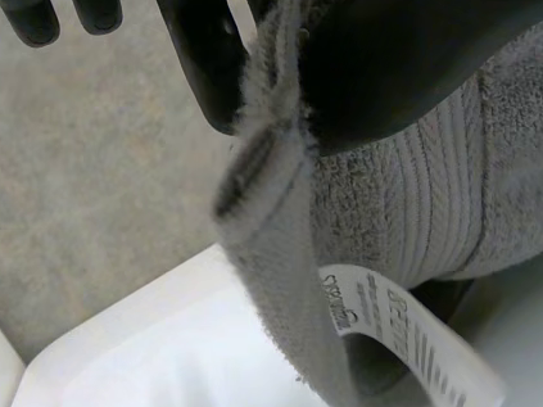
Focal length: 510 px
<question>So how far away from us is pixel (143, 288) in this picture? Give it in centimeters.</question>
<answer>Its depth is about 64.0 centimetres.</answer>
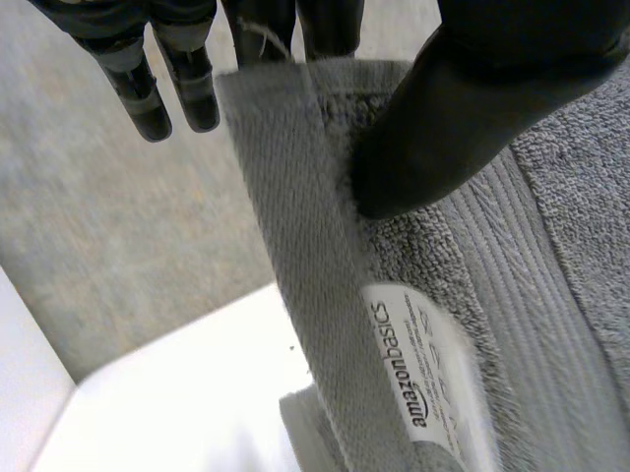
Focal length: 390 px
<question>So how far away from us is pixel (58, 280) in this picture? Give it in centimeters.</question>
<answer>Its depth is about 58.4 centimetres.</answer>
